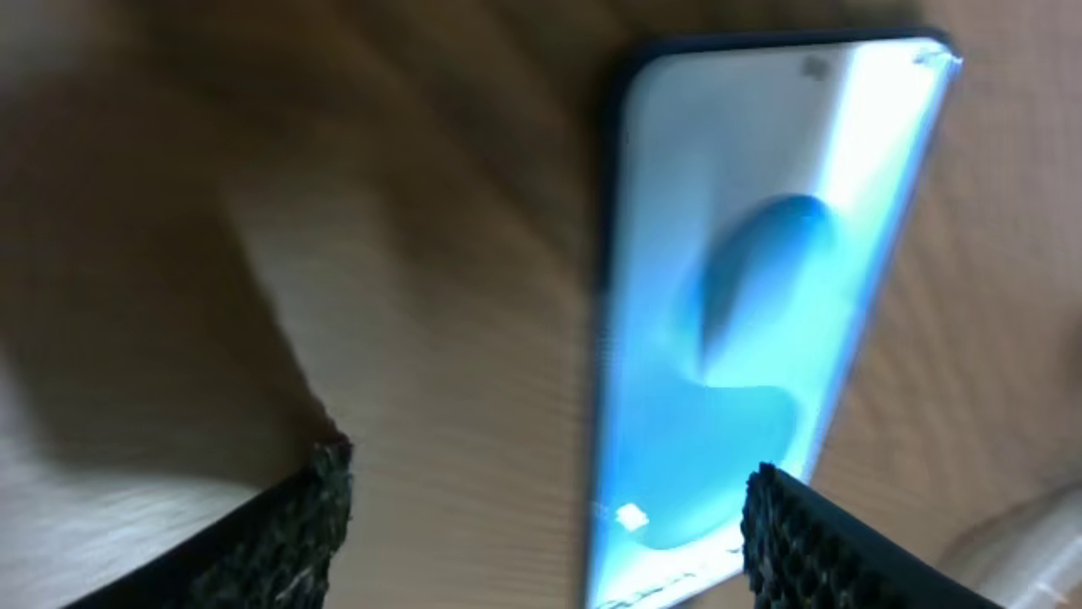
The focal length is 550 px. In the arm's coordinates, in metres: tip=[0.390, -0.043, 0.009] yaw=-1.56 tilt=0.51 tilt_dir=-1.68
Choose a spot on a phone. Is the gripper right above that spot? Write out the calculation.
Phone: pixel (768, 129)
Where the gripper would land: (494, 430)
Gap right in the picture ≈ 0.048 m
Gap up in the picture ≈ 0.056 m
Picture right, in the arm's axes = (cos(yaw), sin(yaw)) = (cos(-1.56), sin(-1.56)) = (0.011, -1.000)
Picture up, in the arm's axes = (-sin(yaw), cos(yaw)) = (1.000, 0.011)
Move = gap right × picture right + gap up × picture up = 0.048 × (0.011, -1.000) + 0.056 × (1.000, 0.011) = (0.057, -0.047) m
Goal = tip + move = (0.390, -0.043) + (0.057, -0.047) = (0.447, -0.090) m
Distance to move = √(0.057² + (-0.047)²) = 0.074 m
Lined up (within 0.02 m)? 0.074 ≥ 0.02, so no
